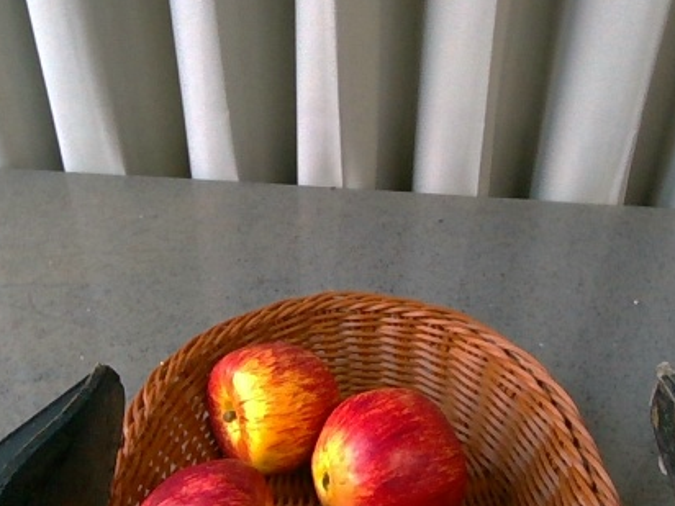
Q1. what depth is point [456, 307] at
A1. 530 millimetres.

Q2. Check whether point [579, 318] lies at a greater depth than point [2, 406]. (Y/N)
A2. Y.

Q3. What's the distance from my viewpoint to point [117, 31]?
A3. 660 millimetres.

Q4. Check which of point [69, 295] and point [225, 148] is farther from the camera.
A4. Point [225, 148].

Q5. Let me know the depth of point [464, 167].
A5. 680 millimetres.

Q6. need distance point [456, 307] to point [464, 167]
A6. 203 millimetres.

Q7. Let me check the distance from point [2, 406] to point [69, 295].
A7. 129 millimetres.

